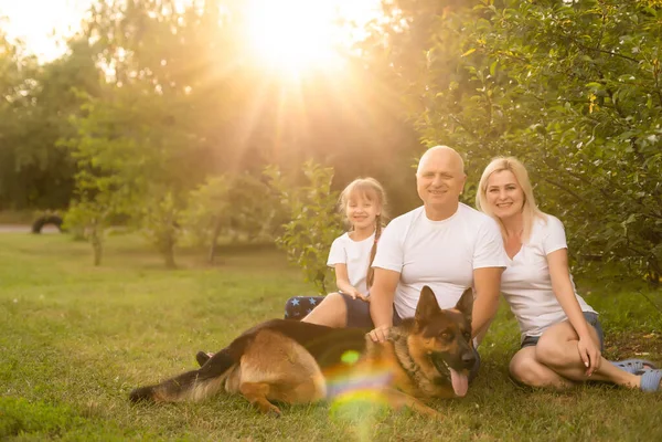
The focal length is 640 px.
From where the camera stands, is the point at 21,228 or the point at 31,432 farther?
the point at 21,228

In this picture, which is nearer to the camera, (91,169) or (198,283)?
(198,283)

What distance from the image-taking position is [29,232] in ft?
111

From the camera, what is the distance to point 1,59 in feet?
116

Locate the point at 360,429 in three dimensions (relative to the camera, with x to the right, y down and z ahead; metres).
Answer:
(0.18, 1.27, 3.92)

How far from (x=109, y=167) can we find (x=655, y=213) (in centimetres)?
1703

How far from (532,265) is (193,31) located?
17.0 meters

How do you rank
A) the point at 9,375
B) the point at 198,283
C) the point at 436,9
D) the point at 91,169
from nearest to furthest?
the point at 9,375 → the point at 436,9 → the point at 198,283 → the point at 91,169

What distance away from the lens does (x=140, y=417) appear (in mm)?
4117

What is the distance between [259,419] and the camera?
407cm

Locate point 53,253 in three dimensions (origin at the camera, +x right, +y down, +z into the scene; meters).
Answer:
(-9.84, 1.15, 22.84)

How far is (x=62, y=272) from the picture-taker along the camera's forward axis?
648 inches

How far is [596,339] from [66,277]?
13293 mm

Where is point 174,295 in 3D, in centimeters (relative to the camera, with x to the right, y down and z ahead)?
(-283, 135, 1167)

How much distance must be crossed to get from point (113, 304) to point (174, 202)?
9202 mm

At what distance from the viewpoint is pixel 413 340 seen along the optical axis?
4.25 meters

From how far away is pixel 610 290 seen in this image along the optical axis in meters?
6.57

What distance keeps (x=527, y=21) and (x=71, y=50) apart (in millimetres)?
35897

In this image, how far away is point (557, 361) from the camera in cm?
443

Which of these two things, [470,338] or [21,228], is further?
[21,228]

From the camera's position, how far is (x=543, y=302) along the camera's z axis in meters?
4.69

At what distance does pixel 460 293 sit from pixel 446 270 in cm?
20

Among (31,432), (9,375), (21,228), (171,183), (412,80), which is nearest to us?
(31,432)
